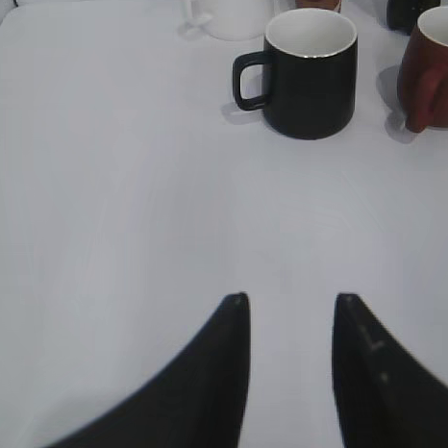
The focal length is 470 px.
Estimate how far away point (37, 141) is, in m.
0.439
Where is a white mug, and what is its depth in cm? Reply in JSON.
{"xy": [234, 12], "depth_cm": 53.8}
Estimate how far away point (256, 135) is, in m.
0.443
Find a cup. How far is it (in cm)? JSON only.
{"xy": [309, 58], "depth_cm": 38.0}
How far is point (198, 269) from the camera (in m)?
0.342
